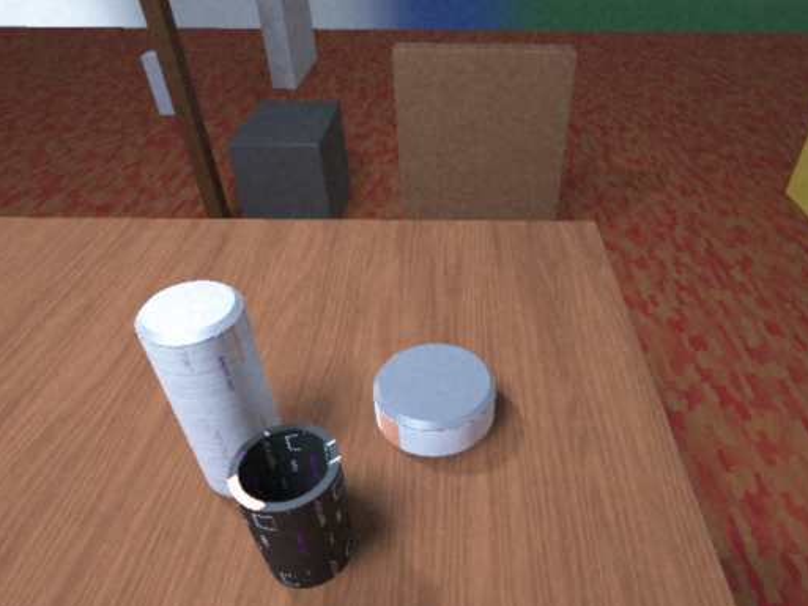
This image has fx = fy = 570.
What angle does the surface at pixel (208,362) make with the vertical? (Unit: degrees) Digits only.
0
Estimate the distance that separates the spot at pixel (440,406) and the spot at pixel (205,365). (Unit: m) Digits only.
0.15
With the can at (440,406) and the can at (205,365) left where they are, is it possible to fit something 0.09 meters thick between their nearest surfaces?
No.
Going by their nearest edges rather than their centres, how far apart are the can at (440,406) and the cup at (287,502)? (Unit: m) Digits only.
0.06
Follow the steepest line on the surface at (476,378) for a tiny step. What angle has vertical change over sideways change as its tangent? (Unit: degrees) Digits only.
0
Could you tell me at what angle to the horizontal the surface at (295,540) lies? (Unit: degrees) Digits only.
89
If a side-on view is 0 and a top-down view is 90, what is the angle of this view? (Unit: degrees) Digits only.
36
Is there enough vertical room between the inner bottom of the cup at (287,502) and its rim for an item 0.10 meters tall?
No.
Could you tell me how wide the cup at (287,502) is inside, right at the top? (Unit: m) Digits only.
0.05
